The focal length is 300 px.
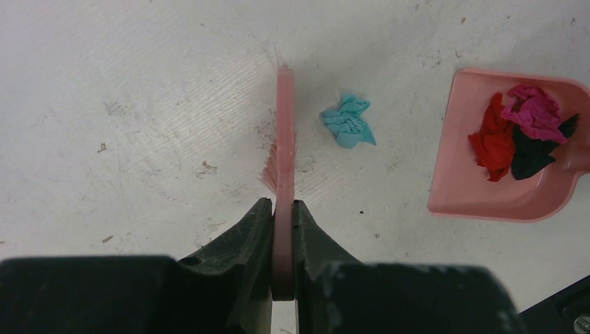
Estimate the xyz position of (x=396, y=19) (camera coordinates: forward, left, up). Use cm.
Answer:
(26.5, -9.2, 13.4)

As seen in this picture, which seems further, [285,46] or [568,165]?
[568,165]

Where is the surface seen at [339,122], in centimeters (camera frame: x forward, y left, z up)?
(27.5, -4.2, 4.4)

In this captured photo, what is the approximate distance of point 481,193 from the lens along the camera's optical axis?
1.033 feet

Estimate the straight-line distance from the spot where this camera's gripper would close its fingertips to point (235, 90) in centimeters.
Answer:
15.7

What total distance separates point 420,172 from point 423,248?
0.289 feet

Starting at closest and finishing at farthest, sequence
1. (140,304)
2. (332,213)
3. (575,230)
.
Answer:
(140,304)
(332,213)
(575,230)

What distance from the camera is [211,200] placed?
29.5cm

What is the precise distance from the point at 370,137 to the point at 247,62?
5.15 inches

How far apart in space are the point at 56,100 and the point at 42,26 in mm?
59

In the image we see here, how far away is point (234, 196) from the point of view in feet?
0.97

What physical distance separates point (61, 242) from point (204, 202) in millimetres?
147

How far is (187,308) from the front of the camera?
0.04 meters

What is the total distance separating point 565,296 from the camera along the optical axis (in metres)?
0.36

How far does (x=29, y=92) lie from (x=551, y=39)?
0.47 m

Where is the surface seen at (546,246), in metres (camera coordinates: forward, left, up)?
(0.340, -0.289, -0.087)

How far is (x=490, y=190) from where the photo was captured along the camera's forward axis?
31.5 centimetres

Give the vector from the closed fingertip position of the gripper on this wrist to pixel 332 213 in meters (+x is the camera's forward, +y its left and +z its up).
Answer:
(0.159, -0.045, -0.027)

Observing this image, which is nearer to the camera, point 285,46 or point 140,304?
point 140,304

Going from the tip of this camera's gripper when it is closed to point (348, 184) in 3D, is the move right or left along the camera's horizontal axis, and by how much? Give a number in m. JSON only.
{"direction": "right", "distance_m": 0.061}

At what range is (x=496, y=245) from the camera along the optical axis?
33.4 cm

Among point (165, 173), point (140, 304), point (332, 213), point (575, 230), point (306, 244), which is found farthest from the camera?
point (575, 230)

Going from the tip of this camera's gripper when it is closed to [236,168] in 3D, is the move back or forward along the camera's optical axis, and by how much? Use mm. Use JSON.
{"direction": "forward", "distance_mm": 140}

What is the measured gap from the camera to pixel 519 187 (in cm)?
31.7

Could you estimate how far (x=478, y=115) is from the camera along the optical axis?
294 mm

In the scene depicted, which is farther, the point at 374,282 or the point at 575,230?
the point at 575,230

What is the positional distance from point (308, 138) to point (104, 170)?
194 millimetres
